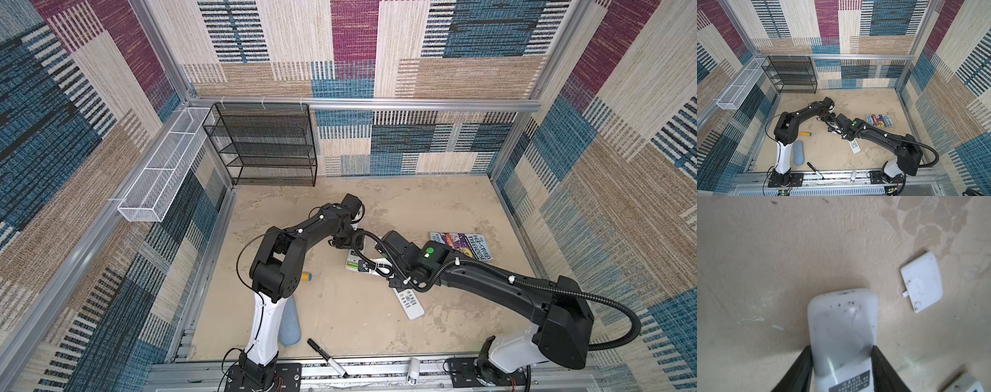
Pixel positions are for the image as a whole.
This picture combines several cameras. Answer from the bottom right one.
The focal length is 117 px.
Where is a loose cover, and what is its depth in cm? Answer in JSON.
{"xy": [922, 283], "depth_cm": 10.7}
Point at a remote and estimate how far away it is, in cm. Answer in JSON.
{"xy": [841, 329], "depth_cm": 8.2}
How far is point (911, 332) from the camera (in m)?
0.125
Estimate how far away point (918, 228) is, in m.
0.098
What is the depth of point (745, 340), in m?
0.088
